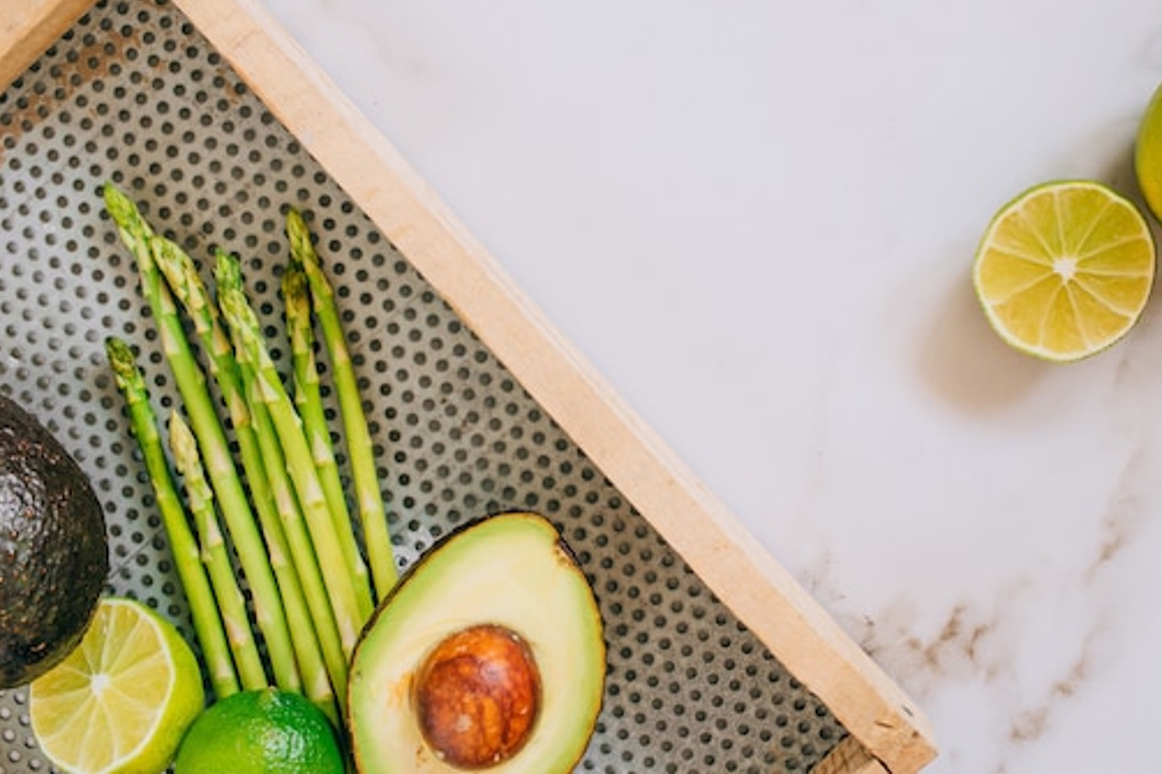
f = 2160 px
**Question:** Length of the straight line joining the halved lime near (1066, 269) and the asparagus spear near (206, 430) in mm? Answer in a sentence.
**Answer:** A string stretched from the halved lime near (1066, 269) to the asparagus spear near (206, 430) would measure 240 millimeters.

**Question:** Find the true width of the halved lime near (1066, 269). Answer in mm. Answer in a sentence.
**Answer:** The breadth of the halved lime near (1066, 269) is about 51 millimeters.

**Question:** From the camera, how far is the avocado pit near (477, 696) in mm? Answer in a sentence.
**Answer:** From the look of it, the avocado pit near (477, 696) is 535 millimeters from the camera.

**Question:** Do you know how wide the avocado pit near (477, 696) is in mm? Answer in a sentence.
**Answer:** The real width of the avocado pit near (477, 696) is roughly 32 millimeters.

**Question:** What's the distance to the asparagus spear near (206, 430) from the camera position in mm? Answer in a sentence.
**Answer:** The asparagus spear near (206, 430) is at a depth of 586 millimeters.

